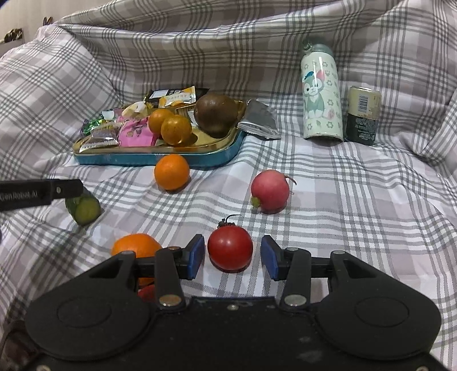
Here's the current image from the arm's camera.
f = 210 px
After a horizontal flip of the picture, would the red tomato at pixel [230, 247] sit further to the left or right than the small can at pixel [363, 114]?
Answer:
right
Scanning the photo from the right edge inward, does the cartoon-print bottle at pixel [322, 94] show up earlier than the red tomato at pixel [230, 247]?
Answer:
yes
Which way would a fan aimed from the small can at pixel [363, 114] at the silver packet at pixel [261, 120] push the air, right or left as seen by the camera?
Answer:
left
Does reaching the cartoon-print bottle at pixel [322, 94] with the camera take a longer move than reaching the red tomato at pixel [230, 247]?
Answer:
yes
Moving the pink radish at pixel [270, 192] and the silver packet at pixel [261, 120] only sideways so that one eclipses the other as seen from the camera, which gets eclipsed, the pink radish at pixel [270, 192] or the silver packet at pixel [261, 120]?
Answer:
the silver packet
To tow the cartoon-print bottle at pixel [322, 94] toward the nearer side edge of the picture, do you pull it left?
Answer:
no
